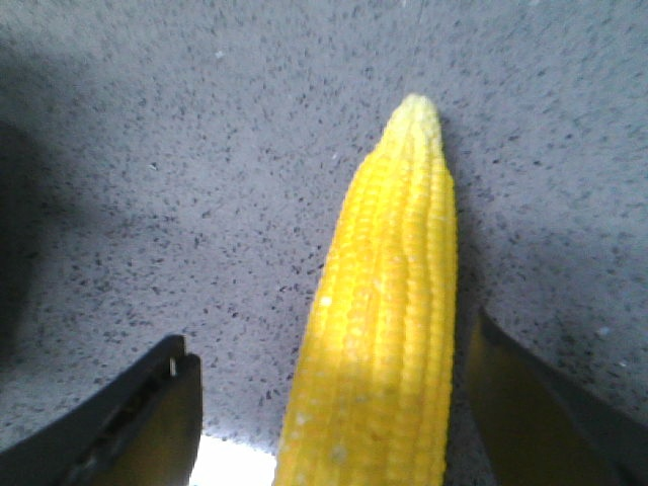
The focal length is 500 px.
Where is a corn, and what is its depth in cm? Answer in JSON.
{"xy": [366, 420], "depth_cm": 14.3}
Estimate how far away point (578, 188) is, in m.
0.204
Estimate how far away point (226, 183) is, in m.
0.233
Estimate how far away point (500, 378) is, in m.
0.095
